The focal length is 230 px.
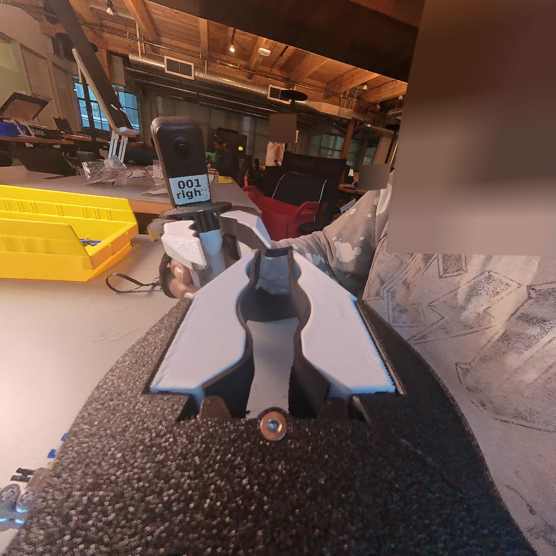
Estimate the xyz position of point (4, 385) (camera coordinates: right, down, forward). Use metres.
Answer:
(-0.260, 0.102, 0.222)

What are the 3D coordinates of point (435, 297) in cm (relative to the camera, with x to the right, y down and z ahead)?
(16.7, 2.1, 24.6)

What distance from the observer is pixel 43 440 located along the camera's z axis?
0.618 ft

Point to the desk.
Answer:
(75, 325)

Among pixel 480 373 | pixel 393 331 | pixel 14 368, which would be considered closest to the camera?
pixel 393 331

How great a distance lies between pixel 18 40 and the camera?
4.02 meters

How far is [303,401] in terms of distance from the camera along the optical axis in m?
0.25

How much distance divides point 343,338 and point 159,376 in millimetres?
57

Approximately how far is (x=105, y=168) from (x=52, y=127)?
19.576 ft

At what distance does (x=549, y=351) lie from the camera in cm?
16.3

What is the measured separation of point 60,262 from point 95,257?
0.153ft

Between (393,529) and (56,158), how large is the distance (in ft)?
4.03

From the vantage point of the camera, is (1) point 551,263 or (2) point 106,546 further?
(1) point 551,263

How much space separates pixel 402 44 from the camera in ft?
10.93

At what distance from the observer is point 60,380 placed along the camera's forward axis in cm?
23.5

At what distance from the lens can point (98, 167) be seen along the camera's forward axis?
65.4 centimetres

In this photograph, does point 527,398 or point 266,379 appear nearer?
point 527,398

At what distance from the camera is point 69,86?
4889 millimetres
